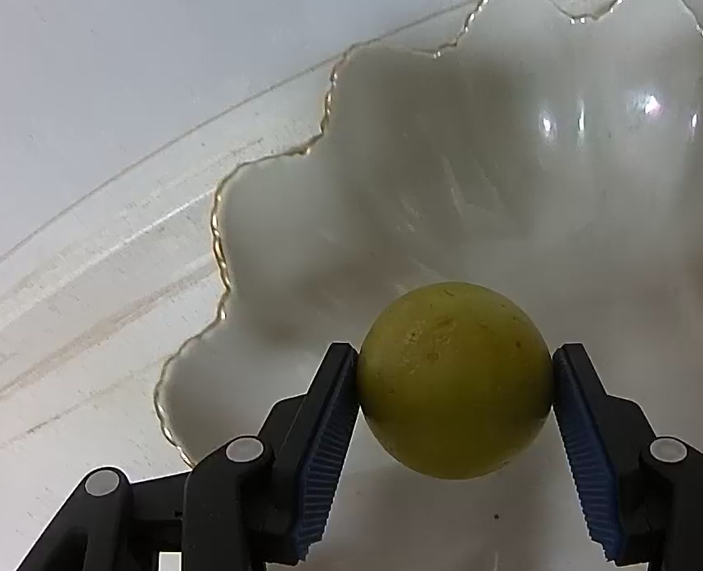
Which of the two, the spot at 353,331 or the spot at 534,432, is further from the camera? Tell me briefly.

The spot at 353,331, by depth.

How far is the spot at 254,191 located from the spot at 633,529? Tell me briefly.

Approximately 13.4 centimeters.

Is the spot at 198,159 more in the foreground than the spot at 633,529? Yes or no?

No

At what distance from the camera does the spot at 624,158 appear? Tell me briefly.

17.8 centimeters from the camera.

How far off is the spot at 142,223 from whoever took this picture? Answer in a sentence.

The spot at 142,223 sits about 19.3 centimeters away.

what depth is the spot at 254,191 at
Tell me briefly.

Roughly 15.3 centimeters.

